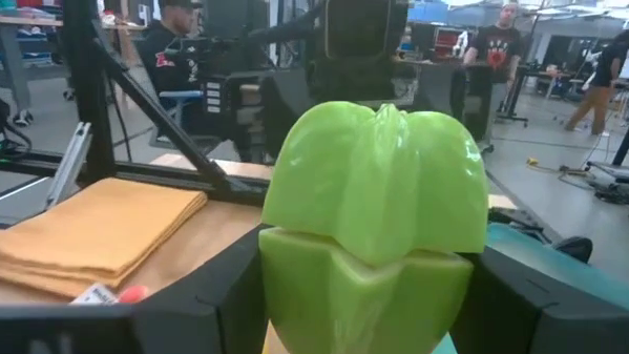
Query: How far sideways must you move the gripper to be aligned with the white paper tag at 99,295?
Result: Left by 0.228 m.
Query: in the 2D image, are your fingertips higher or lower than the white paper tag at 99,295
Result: Higher.
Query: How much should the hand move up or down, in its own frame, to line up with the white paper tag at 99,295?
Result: Down by 0.169 m.
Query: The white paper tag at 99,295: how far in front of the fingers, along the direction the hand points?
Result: 0.184 m.
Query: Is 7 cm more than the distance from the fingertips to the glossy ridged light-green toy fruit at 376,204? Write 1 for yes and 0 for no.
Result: 1
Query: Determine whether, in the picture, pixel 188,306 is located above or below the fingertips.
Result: Below.
